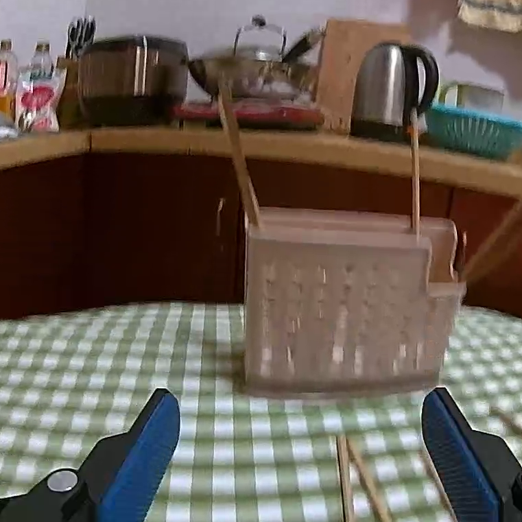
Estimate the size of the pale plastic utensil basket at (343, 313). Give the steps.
Real size ~ 15.5 cm
Edges: (352, 393), (357, 213)
Apparent size = sqrt((357 - 352)**2 + (393 - 213)**2) = 180 px
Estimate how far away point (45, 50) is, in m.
0.89
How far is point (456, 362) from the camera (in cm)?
42.8
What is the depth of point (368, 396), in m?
0.36
